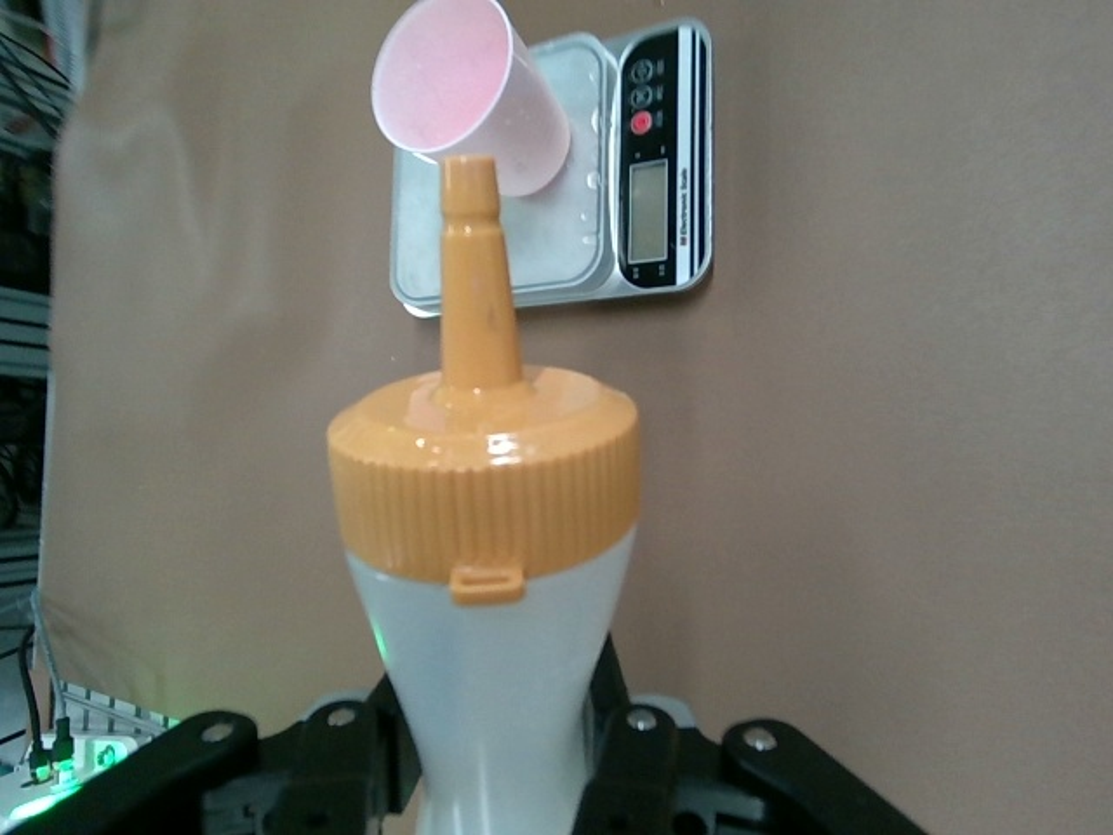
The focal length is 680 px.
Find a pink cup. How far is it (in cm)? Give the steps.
Position in the image: (465, 96)
Opposite edges: (383, 47), (567, 126)
Size in the image = √((567 - 383)² + (126 - 47)²) = 200 px
True size ≈ 9.7 cm
Distance from the camera = focal length · true size / size in the image = 680 · 9.7 / 200 = 33.0 cm
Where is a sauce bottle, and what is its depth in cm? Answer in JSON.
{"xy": [486, 505], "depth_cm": 9.2}
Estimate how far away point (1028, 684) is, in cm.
28.9
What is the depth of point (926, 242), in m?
0.318
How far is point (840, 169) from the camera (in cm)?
33.8
